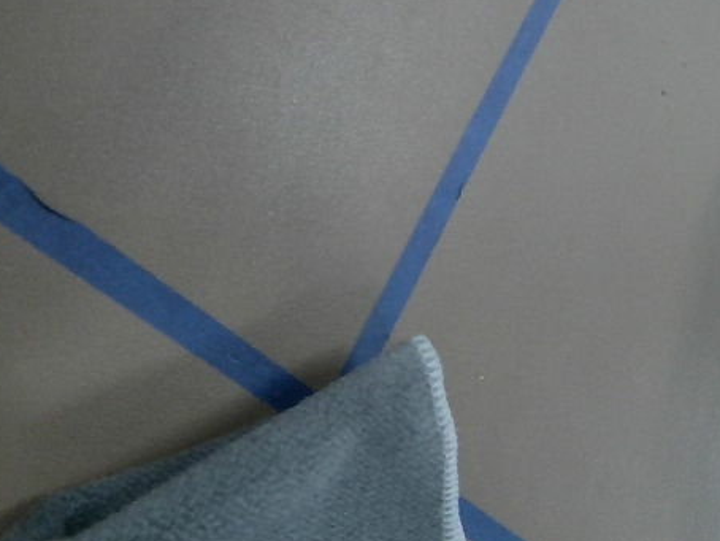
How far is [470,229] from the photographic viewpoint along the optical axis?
9.48 inches

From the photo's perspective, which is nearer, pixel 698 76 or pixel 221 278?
pixel 221 278

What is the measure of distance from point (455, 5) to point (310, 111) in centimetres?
6.8

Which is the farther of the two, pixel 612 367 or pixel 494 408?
pixel 612 367

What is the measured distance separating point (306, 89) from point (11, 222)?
0.085 m

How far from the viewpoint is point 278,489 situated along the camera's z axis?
0.194 m

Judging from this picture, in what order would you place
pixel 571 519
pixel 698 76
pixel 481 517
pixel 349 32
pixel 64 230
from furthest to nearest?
pixel 698 76
pixel 571 519
pixel 481 517
pixel 349 32
pixel 64 230

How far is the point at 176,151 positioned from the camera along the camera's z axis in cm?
17.9

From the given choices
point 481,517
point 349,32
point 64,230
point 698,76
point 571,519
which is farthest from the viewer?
point 698,76

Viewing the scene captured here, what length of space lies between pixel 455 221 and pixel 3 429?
142mm

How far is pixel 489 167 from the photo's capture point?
0.803ft

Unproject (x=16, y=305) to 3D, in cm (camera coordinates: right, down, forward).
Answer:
(-7.5, 0.8, 15.9)

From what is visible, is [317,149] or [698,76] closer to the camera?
[317,149]

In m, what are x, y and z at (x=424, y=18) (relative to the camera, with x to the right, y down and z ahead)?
(0.020, -0.078, 0.226)

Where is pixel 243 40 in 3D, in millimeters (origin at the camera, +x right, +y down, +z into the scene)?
(-30, -60, 189)

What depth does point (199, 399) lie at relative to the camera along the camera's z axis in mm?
186

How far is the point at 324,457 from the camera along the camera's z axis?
20.3 cm

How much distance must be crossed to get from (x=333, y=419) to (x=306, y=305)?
1.28 inches

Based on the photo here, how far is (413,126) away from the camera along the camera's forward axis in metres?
0.224

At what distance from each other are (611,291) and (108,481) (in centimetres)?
19.7

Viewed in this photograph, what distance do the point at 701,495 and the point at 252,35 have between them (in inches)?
10.83

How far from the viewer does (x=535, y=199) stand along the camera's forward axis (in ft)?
0.851

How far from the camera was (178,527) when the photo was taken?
177mm
